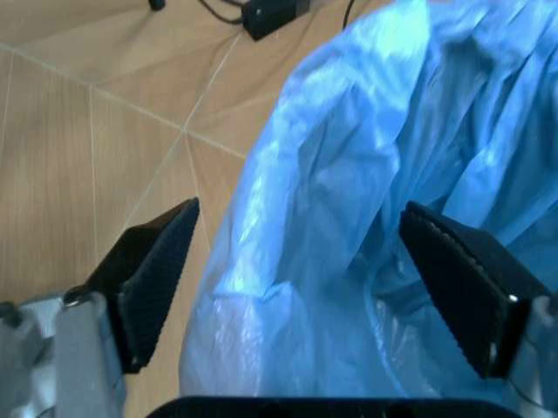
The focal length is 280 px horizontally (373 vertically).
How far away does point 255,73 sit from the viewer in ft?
1.522

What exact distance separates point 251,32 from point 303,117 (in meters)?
0.434

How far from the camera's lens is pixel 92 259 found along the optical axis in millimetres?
354

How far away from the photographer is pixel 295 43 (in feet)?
1.591

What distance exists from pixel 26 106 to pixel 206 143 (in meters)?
0.312

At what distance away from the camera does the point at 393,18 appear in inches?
4.81

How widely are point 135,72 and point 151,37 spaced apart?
0.068 meters

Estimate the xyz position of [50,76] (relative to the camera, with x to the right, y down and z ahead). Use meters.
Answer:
(-0.392, -0.175, 0.481)

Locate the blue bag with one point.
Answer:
(366, 217)

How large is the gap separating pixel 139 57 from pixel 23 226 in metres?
0.266

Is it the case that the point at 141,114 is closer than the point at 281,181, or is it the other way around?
the point at 281,181

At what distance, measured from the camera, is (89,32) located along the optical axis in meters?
0.521

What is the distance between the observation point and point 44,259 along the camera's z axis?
1.162 feet

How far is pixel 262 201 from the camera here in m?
0.105

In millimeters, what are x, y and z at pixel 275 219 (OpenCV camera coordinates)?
(-1, 2, 105)

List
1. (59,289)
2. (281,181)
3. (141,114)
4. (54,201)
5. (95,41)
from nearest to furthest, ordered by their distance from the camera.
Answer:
(281,181)
(59,289)
(54,201)
(141,114)
(95,41)

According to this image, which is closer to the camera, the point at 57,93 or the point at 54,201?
the point at 54,201

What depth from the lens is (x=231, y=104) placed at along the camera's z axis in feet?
1.448
